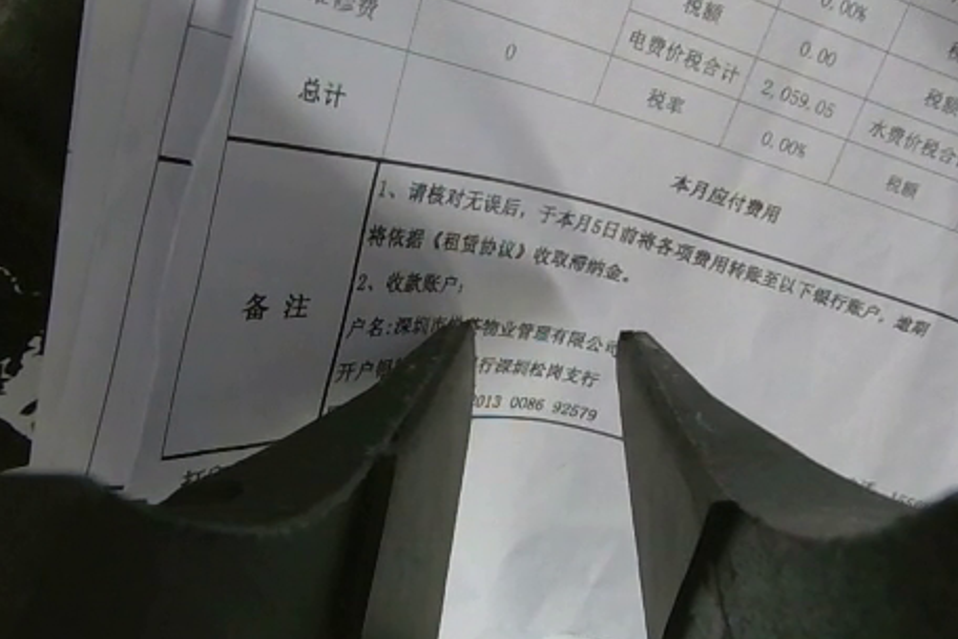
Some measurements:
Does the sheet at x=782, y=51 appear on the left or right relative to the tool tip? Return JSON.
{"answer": "right"}
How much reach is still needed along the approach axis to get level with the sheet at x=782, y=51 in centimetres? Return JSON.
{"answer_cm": 4.5}
